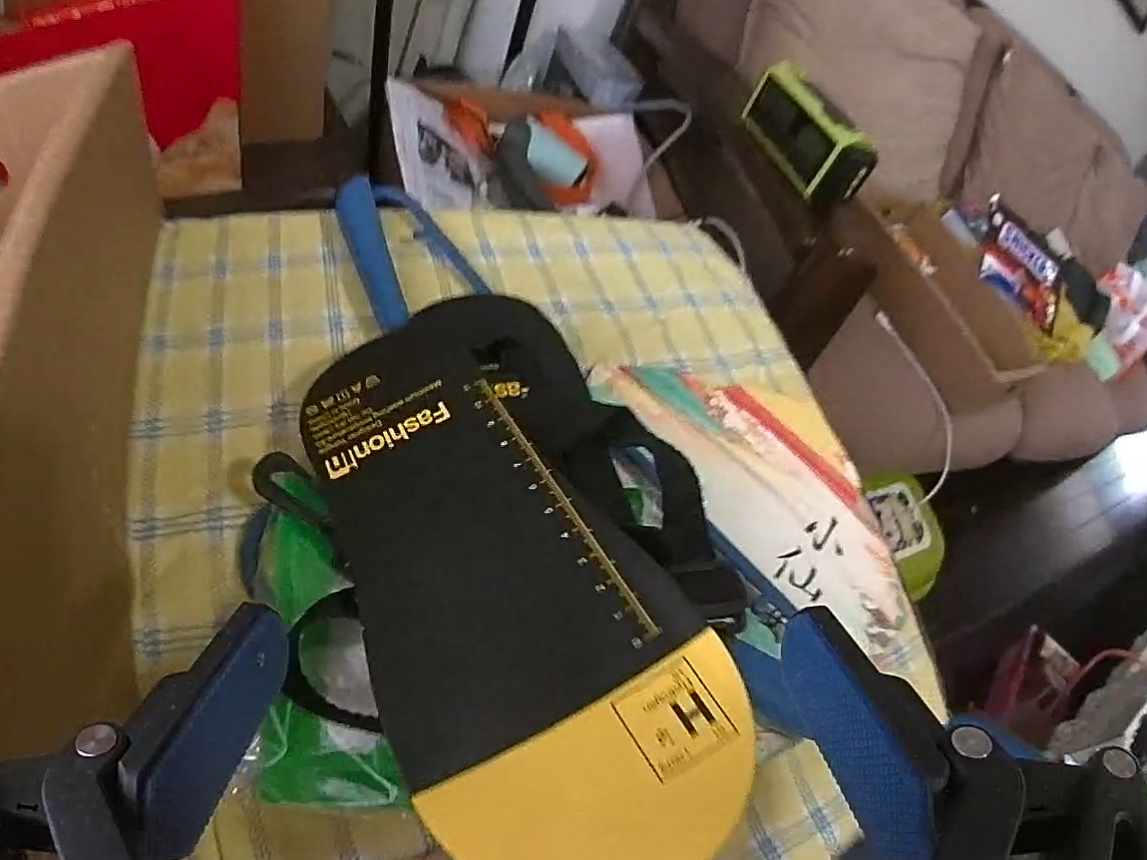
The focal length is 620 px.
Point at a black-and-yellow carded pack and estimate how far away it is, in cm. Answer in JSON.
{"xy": [529, 583], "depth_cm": 17.4}
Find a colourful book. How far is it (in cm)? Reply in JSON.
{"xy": [788, 473], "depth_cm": 29.2}
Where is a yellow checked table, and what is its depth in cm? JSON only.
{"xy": [209, 353], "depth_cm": 25.6}
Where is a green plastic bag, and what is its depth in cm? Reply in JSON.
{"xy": [309, 593], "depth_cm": 19.5}
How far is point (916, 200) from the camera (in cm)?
87.6
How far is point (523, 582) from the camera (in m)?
0.17
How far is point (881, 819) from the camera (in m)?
0.06
